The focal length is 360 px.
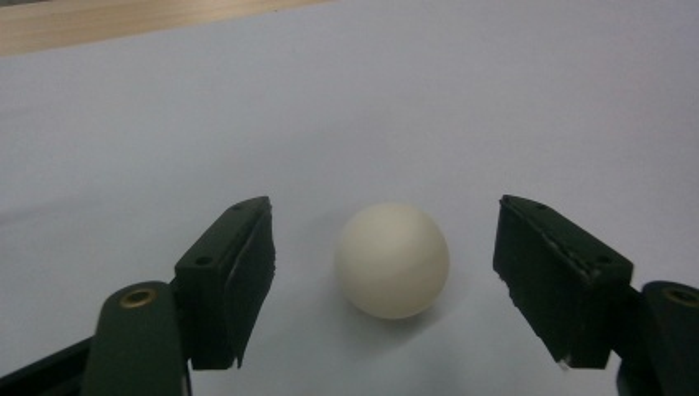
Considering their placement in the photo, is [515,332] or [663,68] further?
[663,68]

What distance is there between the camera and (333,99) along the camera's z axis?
0.20m

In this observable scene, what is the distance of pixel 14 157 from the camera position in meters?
0.16

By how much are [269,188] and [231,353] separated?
0.330 feet

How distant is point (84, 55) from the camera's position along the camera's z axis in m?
0.20

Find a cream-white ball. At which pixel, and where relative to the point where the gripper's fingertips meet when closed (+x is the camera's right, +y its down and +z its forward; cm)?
(393,258), offset (0.4, 1.1, -0.2)

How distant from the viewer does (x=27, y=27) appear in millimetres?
244

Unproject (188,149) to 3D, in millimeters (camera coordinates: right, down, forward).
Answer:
(-78, -24, 172)

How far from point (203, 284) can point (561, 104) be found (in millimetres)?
226

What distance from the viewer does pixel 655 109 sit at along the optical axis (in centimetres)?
21.8

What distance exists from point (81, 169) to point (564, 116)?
0.833 ft

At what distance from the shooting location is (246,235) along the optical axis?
0.263ft

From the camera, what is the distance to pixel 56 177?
0.16m

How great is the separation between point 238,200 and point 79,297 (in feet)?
0.22

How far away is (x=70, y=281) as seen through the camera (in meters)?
0.13

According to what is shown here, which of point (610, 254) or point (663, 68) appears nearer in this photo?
point (610, 254)

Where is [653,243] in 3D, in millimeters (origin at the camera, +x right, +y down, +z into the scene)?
(140, 21, 163)

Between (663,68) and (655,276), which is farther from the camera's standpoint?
(663,68)
